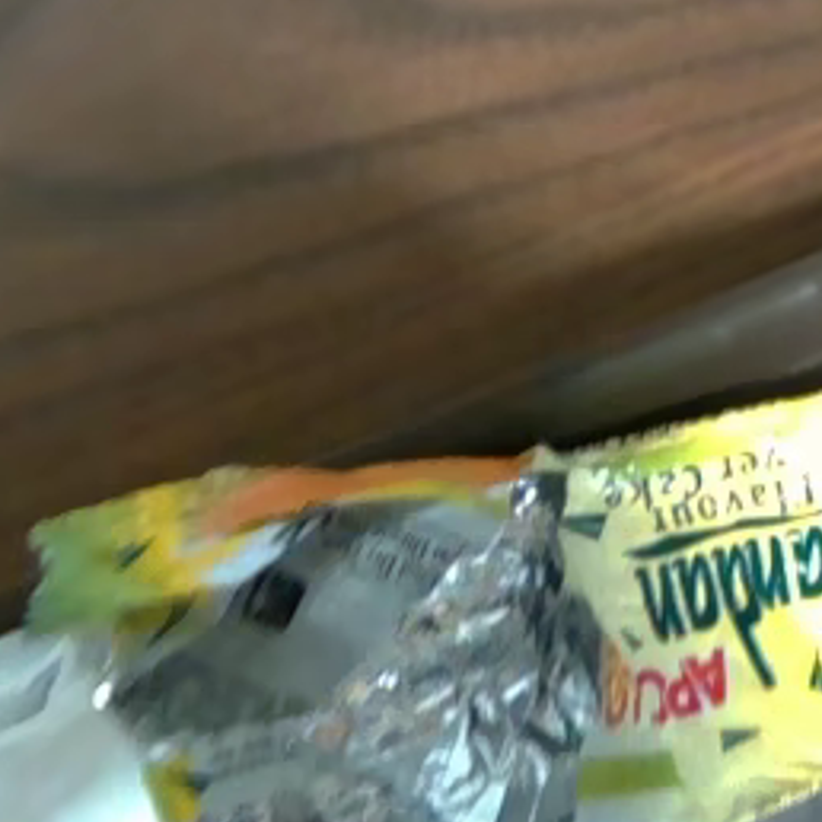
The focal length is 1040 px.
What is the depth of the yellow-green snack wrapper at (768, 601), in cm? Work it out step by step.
Actual size ≈ 5.4 cm
Endpoints: (719, 414), (818, 790)
Size in the image = sqrt((818 - 719)^2 + (790 - 414)^2) = 389 px
Distance = focal length * actual size / size in the image = 1040 * 5.4 / 389 = 14.4 cm
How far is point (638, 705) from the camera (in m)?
0.14
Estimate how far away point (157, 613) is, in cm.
10.1
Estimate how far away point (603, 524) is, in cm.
14.8
